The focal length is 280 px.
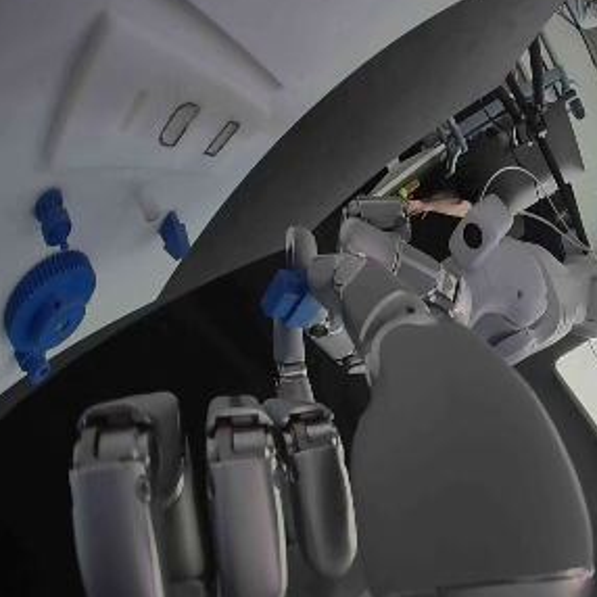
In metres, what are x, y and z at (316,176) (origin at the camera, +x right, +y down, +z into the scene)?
(0.021, -0.140, 0.395)

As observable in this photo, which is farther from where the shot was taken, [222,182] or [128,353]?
[128,353]

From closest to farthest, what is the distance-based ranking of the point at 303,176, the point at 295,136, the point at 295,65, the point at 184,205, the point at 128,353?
the point at 295,65, the point at 184,205, the point at 295,136, the point at 303,176, the point at 128,353

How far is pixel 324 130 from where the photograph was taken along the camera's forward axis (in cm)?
28.2

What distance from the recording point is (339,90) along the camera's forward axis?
0.23m

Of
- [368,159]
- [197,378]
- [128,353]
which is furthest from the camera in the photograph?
[197,378]

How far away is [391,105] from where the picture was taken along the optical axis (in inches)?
12.46

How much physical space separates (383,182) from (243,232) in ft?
4.60

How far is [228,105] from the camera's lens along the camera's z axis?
0.470 ft

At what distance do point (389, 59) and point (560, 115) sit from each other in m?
1.57

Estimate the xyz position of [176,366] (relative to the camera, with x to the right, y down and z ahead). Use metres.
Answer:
(-0.321, 0.128, 0.698)

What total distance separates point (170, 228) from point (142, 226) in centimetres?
2.2

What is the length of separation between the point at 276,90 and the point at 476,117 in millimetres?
1450

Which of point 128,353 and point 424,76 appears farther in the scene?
point 128,353

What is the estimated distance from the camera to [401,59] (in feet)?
0.75

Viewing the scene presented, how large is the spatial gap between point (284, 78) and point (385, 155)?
1.418 feet

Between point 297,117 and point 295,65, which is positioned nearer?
point 295,65

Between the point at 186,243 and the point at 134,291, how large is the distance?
0.09 metres

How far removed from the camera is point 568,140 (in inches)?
37.74

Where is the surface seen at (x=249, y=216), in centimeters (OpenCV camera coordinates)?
(-6.2, -8.3, 35.1)

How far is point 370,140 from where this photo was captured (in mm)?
397

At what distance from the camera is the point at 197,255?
32.8 cm

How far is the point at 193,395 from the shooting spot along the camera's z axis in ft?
2.31
